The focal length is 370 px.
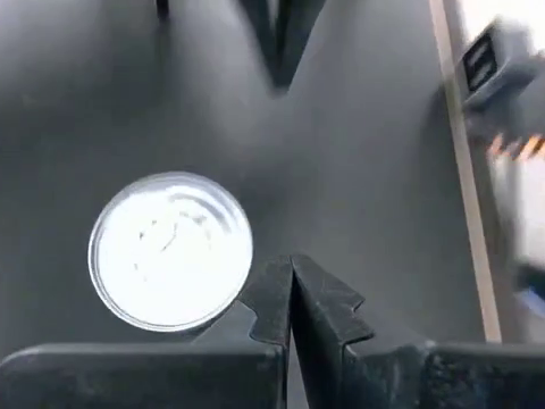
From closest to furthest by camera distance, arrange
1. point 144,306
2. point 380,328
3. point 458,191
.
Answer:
1. point 380,328
2. point 144,306
3. point 458,191

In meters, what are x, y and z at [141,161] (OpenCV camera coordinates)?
(-0.091, -0.029, 0.251)

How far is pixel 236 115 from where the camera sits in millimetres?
274

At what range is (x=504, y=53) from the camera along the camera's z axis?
25.5 centimetres

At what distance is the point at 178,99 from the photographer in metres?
0.273

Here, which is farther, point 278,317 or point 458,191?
point 458,191

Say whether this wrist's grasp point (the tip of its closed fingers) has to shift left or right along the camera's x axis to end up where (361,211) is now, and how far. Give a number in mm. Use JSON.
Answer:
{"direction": "right", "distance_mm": 56}

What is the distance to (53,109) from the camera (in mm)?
257

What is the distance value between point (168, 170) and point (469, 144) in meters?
0.228

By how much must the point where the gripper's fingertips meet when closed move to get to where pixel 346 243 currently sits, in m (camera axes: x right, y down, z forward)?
(0.044, 0.006, 0.139)

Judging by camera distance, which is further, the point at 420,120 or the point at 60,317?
the point at 420,120

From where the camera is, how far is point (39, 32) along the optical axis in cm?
27.9

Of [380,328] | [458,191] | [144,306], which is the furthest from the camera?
[458,191]

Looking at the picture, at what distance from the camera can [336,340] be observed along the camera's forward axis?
0.062 meters

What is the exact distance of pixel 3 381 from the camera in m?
0.033

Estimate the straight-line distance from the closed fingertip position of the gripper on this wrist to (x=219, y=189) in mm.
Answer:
149

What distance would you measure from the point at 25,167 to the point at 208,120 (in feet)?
0.418

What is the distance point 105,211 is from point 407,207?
0.675ft

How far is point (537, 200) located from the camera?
0.280 metres

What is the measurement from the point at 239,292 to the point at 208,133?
0.385 ft

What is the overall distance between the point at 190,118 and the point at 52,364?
250 millimetres

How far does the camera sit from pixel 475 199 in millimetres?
272

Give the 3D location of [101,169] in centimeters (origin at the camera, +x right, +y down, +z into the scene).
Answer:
(-11.6, -2.3, 24.5)

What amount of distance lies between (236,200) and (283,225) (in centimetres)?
3.6

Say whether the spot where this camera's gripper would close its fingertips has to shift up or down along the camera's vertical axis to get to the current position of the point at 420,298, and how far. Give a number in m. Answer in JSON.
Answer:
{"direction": "down", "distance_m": 0.041}

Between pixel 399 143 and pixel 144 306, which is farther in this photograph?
pixel 399 143

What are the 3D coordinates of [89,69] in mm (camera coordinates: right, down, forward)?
(-139, -102, 272)
